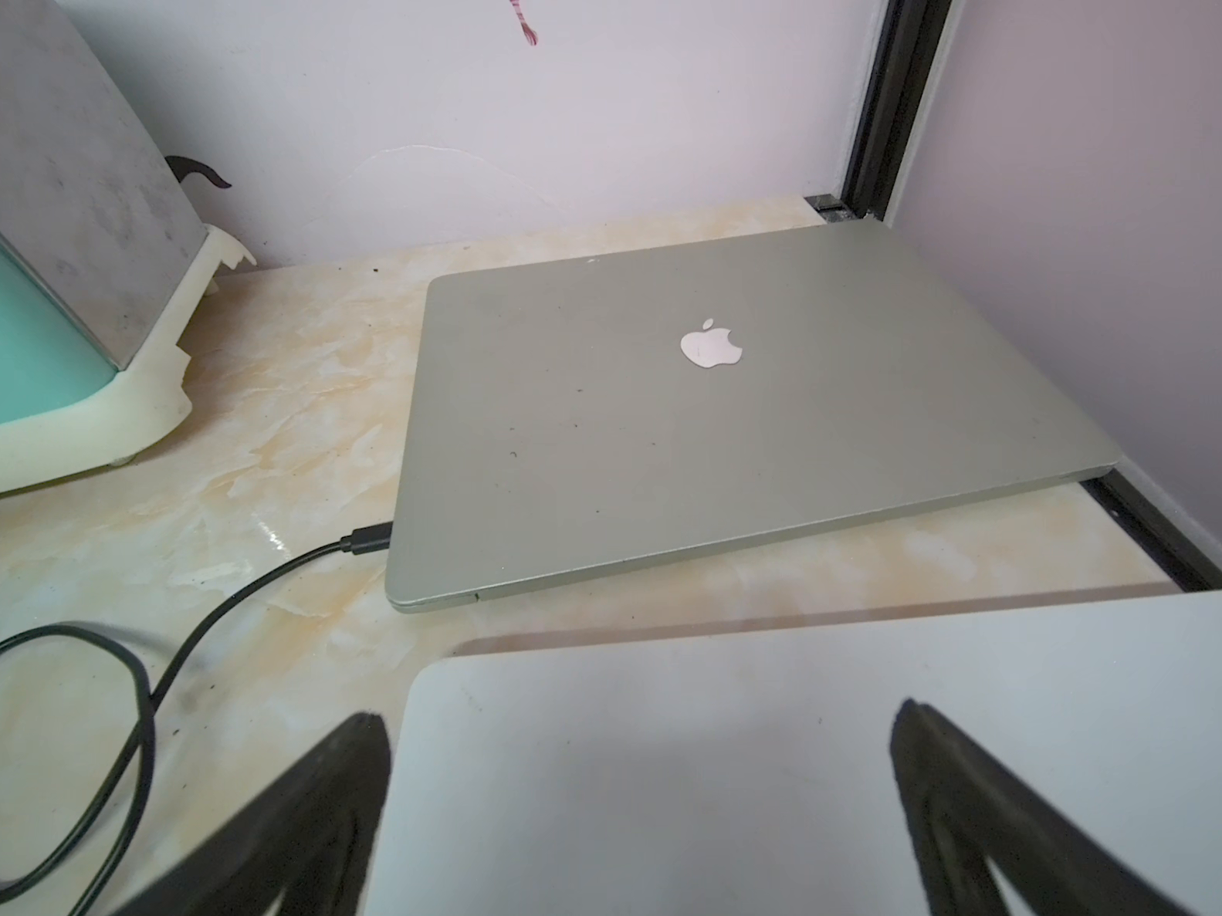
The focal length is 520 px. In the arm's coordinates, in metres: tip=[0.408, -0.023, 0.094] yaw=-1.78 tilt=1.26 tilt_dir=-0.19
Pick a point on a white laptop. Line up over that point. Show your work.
White laptop: pixel (797, 761)
Going straight down, the gripper lands at: (655, 841)
Gap right in the image ~ 0.043 m
Gap up in the image ~ 0.019 m
Image right, in the arm's axes = (cos(yaw), sin(yaw)) = (cos(-1.78), sin(-1.78)) = (-0.208, -0.978)
Image up, in the arm's axes = (-sin(yaw), cos(yaw)) = (0.978, -0.208)
Move = gap right * image right + gap up * image up = 0.043 * (-0.208, -0.978) + 0.019 * (0.978, -0.208) = (0.010, -0.046) m
New position = tip + move = (0.408, -0.023) + (0.010, -0.046) = (0.418, -0.069) m
Distance to move = sqrt(0.010**2 + (-0.046)**2) = 0.047 m
Lined up before moving (within 0.02 m)? 0.047 >= 0.02, so no
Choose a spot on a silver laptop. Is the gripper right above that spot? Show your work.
Silver laptop: pixel (718, 432)
Going straight down, the gripper lands at: (655, 841)
Gap right in the image ~ 0.031 m
Gap up in the image ~ 0.153 m
Image right, in the arm's axes = (cos(yaw), sin(yaw)) = (cos(-1.78), sin(-1.78)) = (-0.208, -0.978)
Image up, in the arm's axes = (-sin(yaw), cos(yaw)) = (0.978, -0.208)
Move = gap right * image right + gap up * image up = 0.031 * (-0.208, -0.978) + 0.153 * (0.978, -0.208) = (0.143, -0.062) m
New position = tip + move = (0.408, -0.023) + (0.143, -0.062) = (0.551, -0.085) m
Distance to move = sqrt(0.143**2 + (-0.062)**2) = 0.156 m
Lined up (within 0.02 m)? 0.156 >= 0.02, so no
